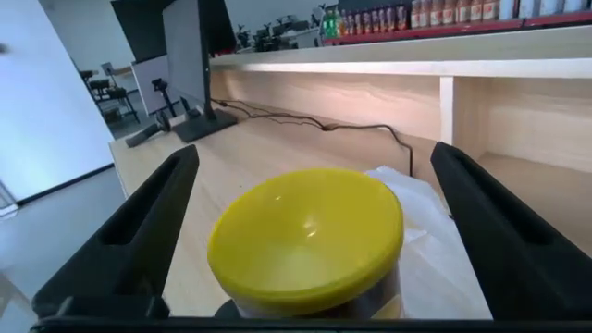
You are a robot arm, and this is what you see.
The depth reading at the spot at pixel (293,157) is 63.3 cm.
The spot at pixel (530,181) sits 41.8 cm from the camera.
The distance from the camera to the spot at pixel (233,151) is 73.8 cm.
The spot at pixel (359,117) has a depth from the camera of 72.6 cm.
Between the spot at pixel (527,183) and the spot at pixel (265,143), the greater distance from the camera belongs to the spot at pixel (265,143).
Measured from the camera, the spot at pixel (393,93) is 62.6 cm away.
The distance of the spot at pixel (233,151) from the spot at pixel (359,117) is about 31.6 cm.
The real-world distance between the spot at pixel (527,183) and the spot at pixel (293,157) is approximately 39.5 cm.
